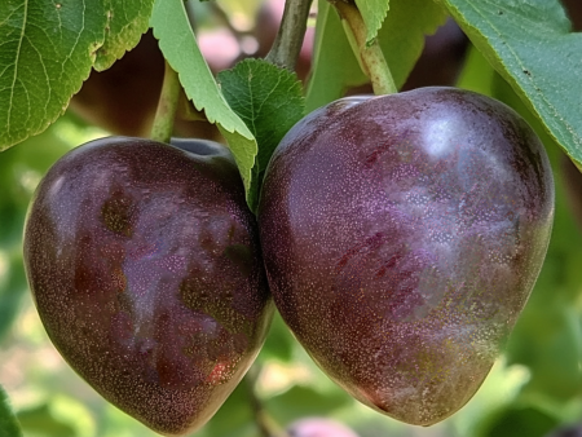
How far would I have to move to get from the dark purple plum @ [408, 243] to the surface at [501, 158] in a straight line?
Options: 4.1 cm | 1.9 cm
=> 1.9 cm
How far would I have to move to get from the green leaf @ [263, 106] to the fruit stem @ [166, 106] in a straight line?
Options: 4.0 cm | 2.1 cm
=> 2.1 cm
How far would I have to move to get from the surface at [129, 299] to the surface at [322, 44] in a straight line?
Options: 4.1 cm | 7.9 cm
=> 7.9 cm
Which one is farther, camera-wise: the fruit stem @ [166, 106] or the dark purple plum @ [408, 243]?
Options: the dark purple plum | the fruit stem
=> the fruit stem
